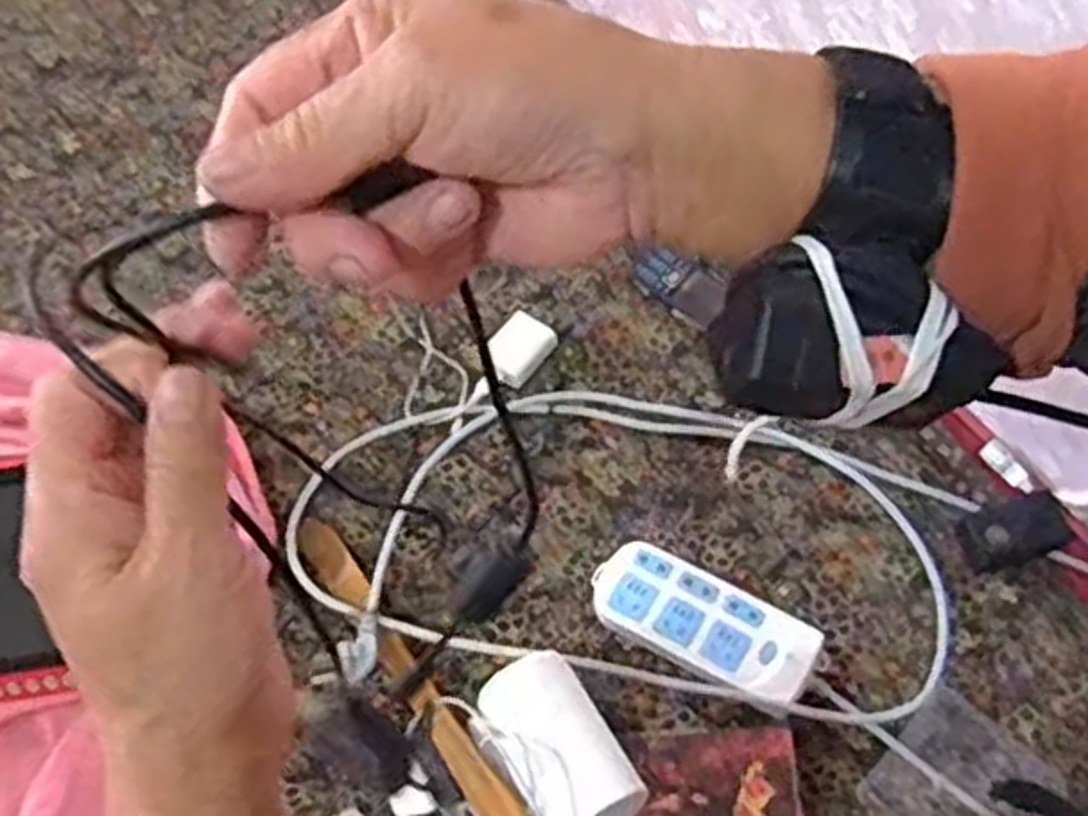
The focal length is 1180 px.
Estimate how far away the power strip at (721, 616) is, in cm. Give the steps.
Edge pixels: (596, 571), (811, 680)
Real size ≈ 19.2 cm
Size in the image = √((811 − 596)² + (680 − 571)²) = 241 px
Distance = focal length × real size ÷ size in the image = 1180 × 19.2 ÷ 241 = 94.0 cm
